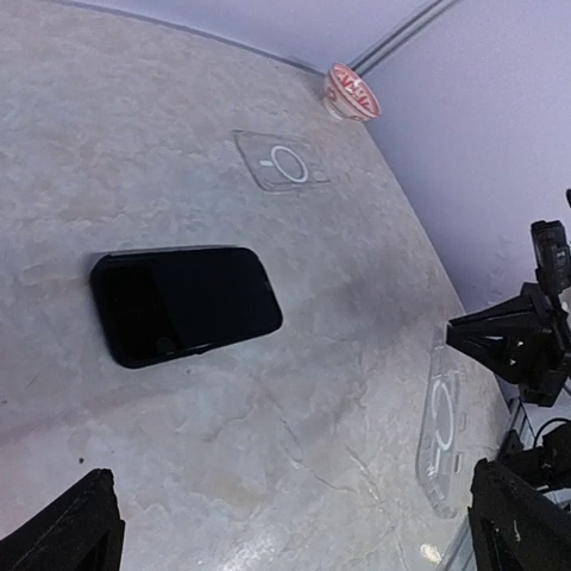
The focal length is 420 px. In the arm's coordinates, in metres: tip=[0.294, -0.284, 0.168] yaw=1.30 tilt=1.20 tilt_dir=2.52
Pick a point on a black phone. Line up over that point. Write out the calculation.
Black phone: pixel (170, 303)
Spot straight below the gripper: (97, 507)
Gap right in the image ≈ 0.024 m
Gap up in the image ≈ 0.138 m
Image right, in the arm's axes = (cos(yaw), sin(yaw)) = (cos(1.30), sin(1.30)) = (0.267, 0.964)
Image up, in the arm's axes = (-sin(yaw), cos(yaw)) = (-0.964, 0.267)
Move = gap right * image right + gap up * image up = 0.024 * (0.267, 0.964) + 0.138 * (-0.964, 0.267) = (-0.127, 0.060) m
Target = tip + move = (0.294, -0.284) + (-0.127, 0.060) = (0.167, -0.224) m
Distance to move = sqrt((-0.127)^2 + 0.060^2) = 0.140 m
Lined up to begin with (within 0.02 m)? 0.140 >= 0.02, so no
